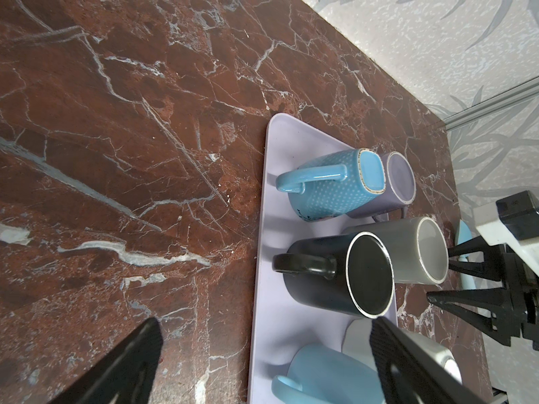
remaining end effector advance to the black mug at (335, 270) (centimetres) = 10.4
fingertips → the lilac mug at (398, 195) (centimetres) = 29.2
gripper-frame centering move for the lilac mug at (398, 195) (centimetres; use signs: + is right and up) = (18.7, -4.6)
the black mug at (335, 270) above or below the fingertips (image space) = above
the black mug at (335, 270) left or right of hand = right
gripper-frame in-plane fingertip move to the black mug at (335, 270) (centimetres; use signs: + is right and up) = (6.9, -6.5)
